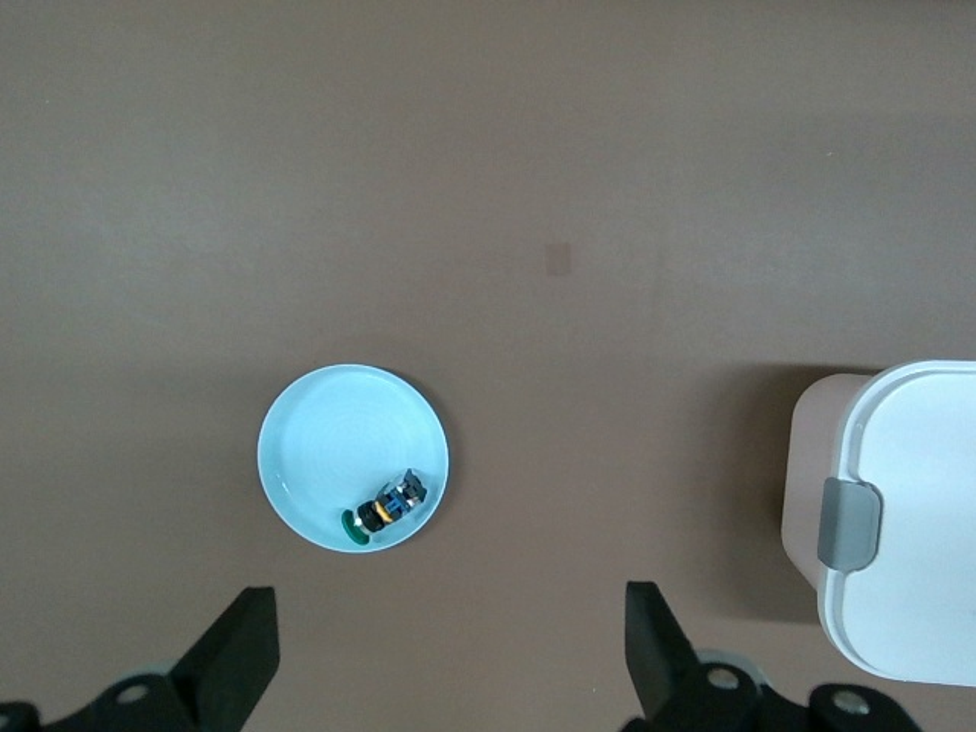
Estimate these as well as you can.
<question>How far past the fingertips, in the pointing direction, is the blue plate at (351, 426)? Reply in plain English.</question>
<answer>The along-axis distance from the fingertips to the blue plate at (351, 426) works out to 16.1 inches.</answer>
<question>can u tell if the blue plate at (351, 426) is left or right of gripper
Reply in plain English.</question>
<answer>For alignment with the blue plate at (351, 426), the direction of travel is left.</answer>
